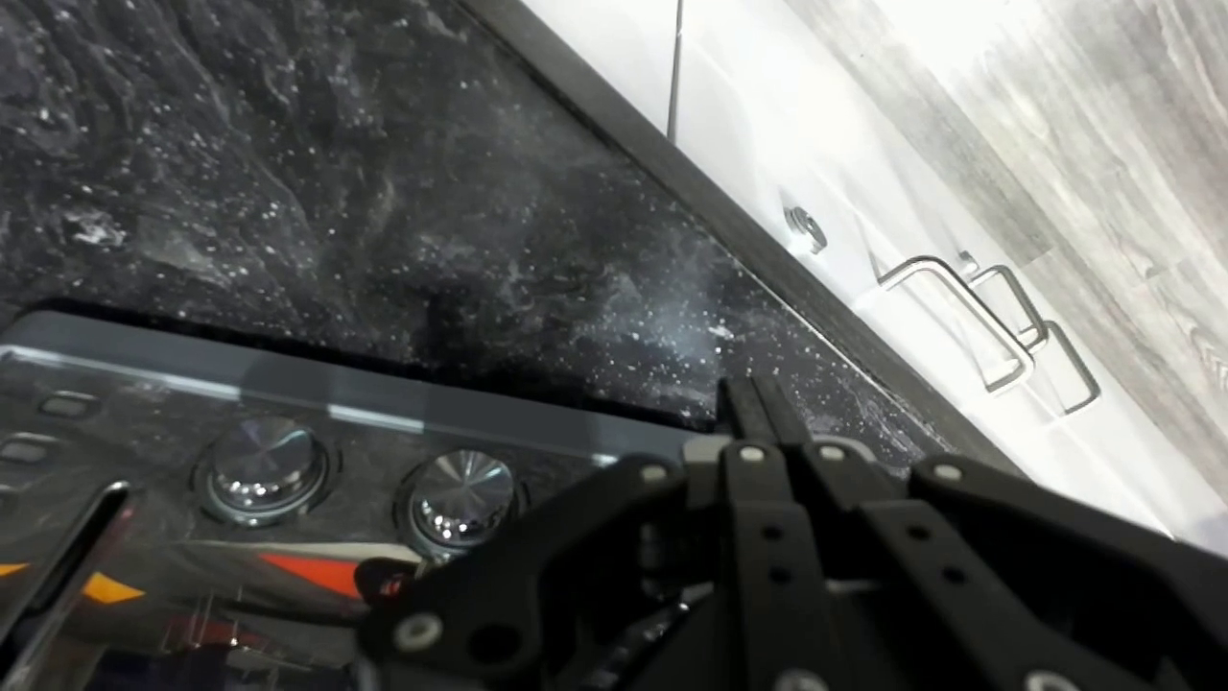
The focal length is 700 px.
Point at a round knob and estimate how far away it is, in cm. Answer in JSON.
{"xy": [462, 500], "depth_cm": 19.8}
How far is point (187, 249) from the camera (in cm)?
21.6
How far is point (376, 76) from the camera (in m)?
0.177
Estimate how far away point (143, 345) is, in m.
0.222
